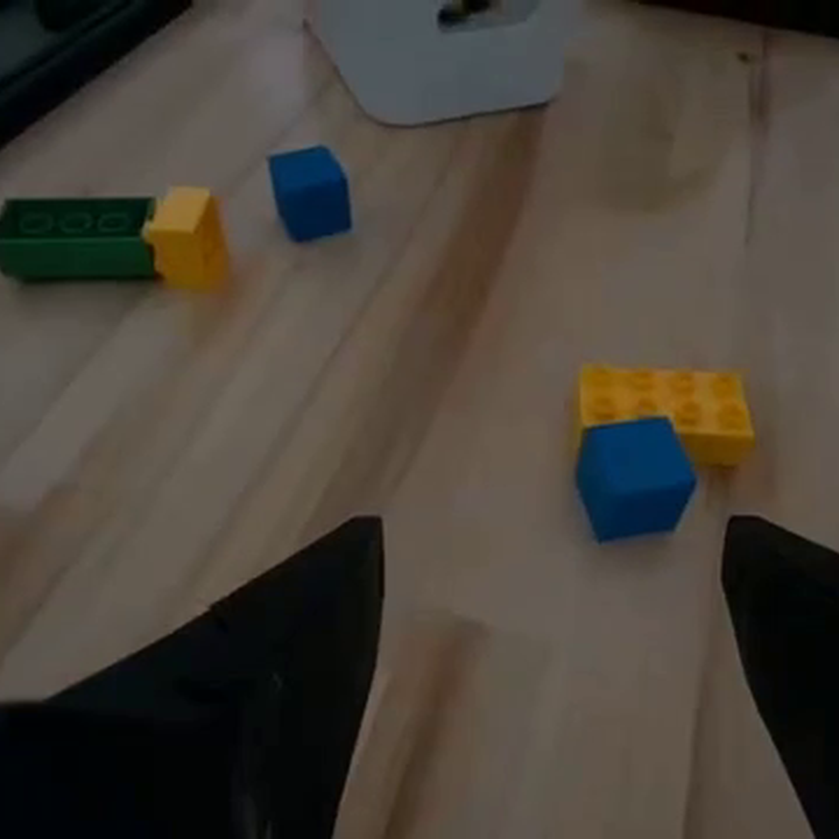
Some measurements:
To get the tool pointing straight at the small yellow block at <180, 231>, which way do I go and by how much? 14.1cm left / 2.5cm up
Would the long green brick at <61, 236> remain out ahead of the end effector after it moves 51cm forward? Yes or no? no
9.4cm forward along the gripper axis — would that still leave it short of the small yellow block at <180, 231>? Yes or no? yes
From the wrist cam's point of view, where is the long green brick at <61, 236> relative to the gripper's aim, horizontally and vertically? 19.8cm left / 2.2cm up
What is the remaining forward travel for the fingers to reach the blue block at <637, 478>? 13.0cm
I need to line up with the blue block at <637, 478>. How far sideways? 3.6cm right
